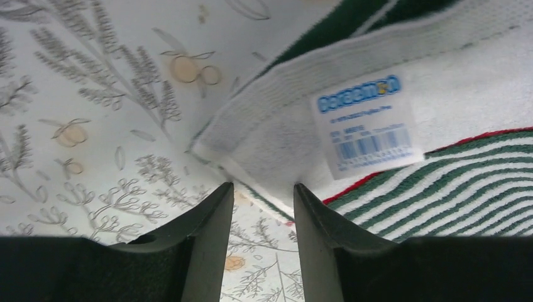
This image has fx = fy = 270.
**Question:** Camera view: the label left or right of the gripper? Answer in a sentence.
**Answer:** The label is positioned to the gripper's right.

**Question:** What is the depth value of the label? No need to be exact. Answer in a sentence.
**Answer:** In this image, the depth of the label is roughly 5 in.

